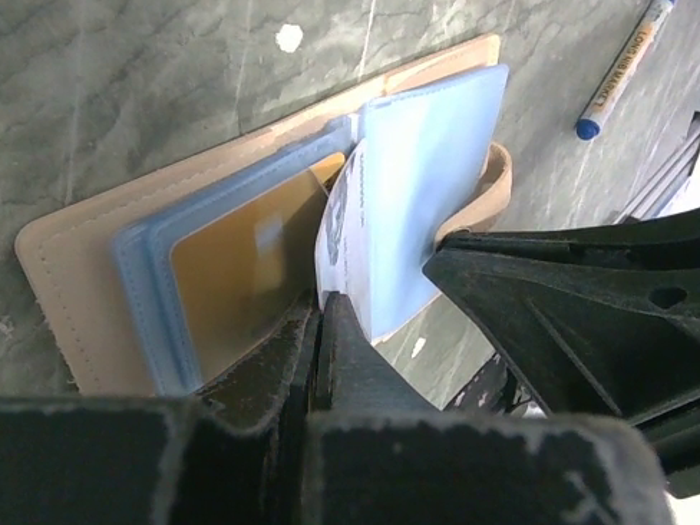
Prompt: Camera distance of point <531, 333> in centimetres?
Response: ~18.9 cm

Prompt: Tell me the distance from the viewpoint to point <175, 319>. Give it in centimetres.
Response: ~12.2 cm

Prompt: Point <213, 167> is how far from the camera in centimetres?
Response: ~12.3 cm

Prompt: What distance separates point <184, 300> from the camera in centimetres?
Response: ~12.2 cm

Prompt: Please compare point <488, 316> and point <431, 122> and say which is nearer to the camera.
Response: point <431, 122>

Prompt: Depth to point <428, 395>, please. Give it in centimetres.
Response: ~28.5 cm

